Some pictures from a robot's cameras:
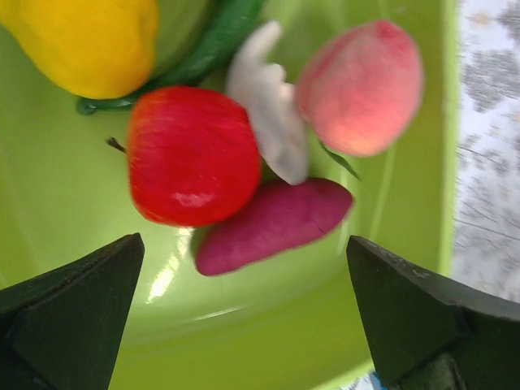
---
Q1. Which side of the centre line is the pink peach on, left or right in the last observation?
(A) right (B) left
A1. A

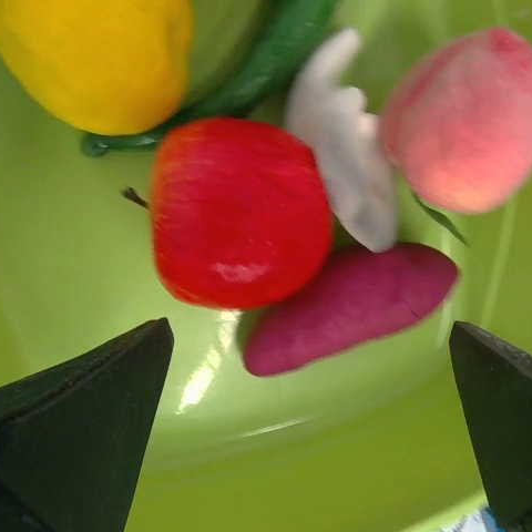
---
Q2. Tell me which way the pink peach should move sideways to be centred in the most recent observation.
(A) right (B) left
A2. B

